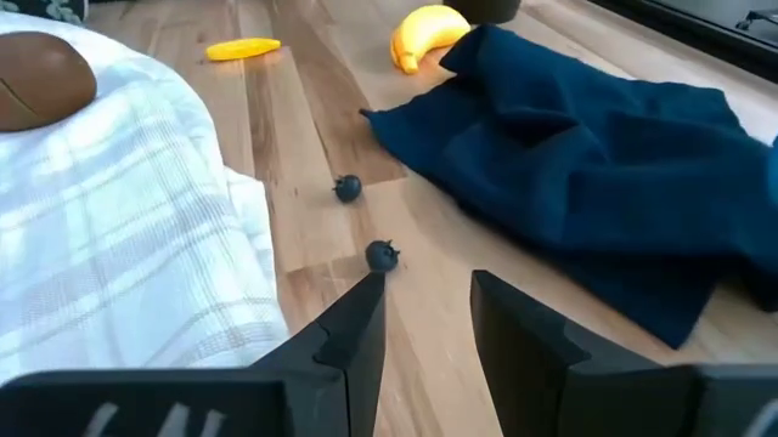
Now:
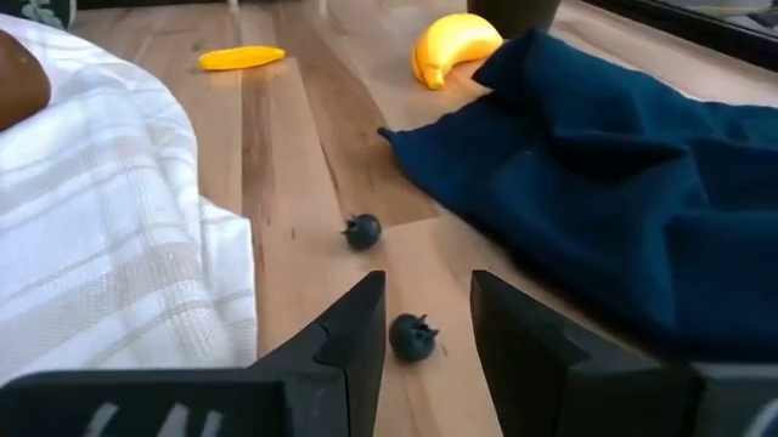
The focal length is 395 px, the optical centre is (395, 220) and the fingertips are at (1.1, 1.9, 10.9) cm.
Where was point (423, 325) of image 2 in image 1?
[389, 247]
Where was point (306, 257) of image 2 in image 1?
[306, 209]
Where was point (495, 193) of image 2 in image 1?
[449, 158]
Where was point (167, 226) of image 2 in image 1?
[207, 184]
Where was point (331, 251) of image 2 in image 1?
[324, 204]
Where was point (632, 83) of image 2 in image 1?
[561, 67]
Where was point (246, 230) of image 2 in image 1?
[260, 189]
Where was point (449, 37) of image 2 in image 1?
[420, 28]
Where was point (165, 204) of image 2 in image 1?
[202, 170]
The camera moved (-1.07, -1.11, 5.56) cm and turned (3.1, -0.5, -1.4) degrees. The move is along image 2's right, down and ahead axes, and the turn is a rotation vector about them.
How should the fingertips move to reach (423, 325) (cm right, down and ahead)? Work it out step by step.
Same point in image 1: (389, 247)
Lens distortion: small
With the camera's turn undone = (389, 247) rotated by (-3.1, 0.5, 1.4) degrees = (392, 268)
Disparity in y = 268 − 325 = -57 px
Pixels from centre = 268 − 220 = 48 px
Depth = (focal length × move down − pixels from centre × move ahead) ÷ disparity = (395 × (-1.11) − 48 × 5.56) ÷ (-57) = (-438.45 − 266.88) ÷ (-57) = -705.33 ÷ (-57) = 12.4 cm
Right of the camera = (x − centre x) × depth ÷ focal length = (423 − 395) × 12.4 ÷ 395 = 0.9 cm
Down from the camera = (y − centre y) × depth ÷ focal length = (325 − 220) × 12.4 ÷ 395 = 3.3 cm
Offset = (right, down, depth) − fingertips = (0.9, 3.3, 12.4) − (1.1, 1.9, 10.9) = (-0.2, 1.4, 1.5) cm
Between the fingers? no
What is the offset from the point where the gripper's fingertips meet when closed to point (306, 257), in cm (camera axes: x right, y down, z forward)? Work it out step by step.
Same point in image 1: (306, 209)
Lens distortion: small
With the camera's turn undone = (306, 209) rotated by (-3.1, 0.5, 1.4) degrees = (310, 228)
Disparity in y = 228 − 257 = -29 px
Pixels from centre = 228 − 220 = 8 px
Depth = (focal length × move down − pixels from centre × move ahead) ÷ disparity = (395 × (-1.11) − 8 × 5.56) ÷ (-29) = (-438.45 − 44.48) ÷ (-29) = -482.93 ÷ (-29) = 16.7 cm
Right of the camera = (x − centre x) × depth ÷ focal length = (306 − 395) × 16.7 ÷ 395 = -3.8 cm
Down from the camera = (y − centre y) × depth ÷ focal length = (257 − 220) × 16.7 ÷ 395 = 1.6 cm
Offset = (right, down, depth) − fingertips = (-3.8, 1.6, 16.7) − (1.1, 1.9, 10.9) = (-4.9, -0.3, 5.8) cm
Between the fingers? no
